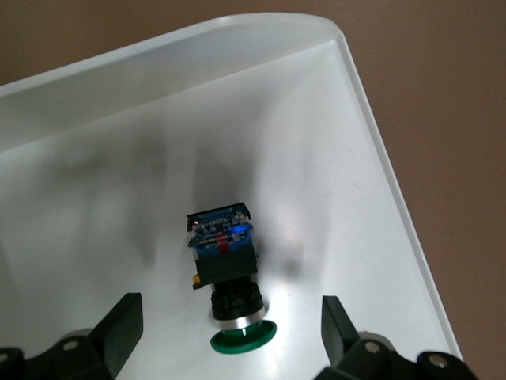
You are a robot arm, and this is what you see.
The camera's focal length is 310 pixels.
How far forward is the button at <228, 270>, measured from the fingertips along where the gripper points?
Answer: 0.2 in
